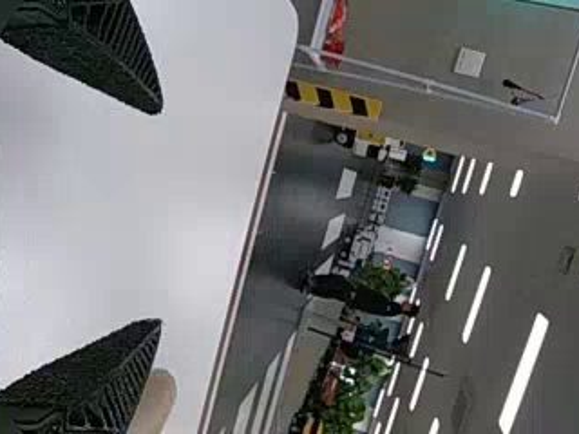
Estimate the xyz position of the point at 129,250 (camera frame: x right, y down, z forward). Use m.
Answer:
(-0.141, 0.030, 0.358)

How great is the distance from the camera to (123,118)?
0.305 meters

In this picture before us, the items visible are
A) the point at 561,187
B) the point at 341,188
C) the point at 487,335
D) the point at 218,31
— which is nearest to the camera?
the point at 218,31

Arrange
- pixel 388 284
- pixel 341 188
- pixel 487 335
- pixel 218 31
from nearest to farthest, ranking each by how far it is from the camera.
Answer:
pixel 218 31 < pixel 487 335 < pixel 341 188 < pixel 388 284

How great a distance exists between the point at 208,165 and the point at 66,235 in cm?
18.6

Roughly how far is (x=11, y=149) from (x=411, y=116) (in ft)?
6.373

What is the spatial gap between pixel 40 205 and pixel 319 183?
5.095 m

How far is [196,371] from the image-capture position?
585 mm

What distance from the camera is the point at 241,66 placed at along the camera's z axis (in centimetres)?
44.8

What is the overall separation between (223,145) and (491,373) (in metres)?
5.187

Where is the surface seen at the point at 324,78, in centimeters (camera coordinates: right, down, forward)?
(18.7, -72.5, 203.8)

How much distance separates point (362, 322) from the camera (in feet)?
30.016

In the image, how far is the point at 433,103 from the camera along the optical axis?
6.268 ft

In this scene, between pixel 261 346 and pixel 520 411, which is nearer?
pixel 520 411

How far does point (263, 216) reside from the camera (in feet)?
11.701

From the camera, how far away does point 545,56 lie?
69.04 inches

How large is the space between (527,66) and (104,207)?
81.65 inches

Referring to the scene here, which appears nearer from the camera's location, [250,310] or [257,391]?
[250,310]

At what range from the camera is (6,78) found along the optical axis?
0.218 metres

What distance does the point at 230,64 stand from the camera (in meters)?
0.424

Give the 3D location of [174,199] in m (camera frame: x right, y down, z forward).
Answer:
(-0.114, -0.017, 0.402)

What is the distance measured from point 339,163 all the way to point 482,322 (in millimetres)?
3193
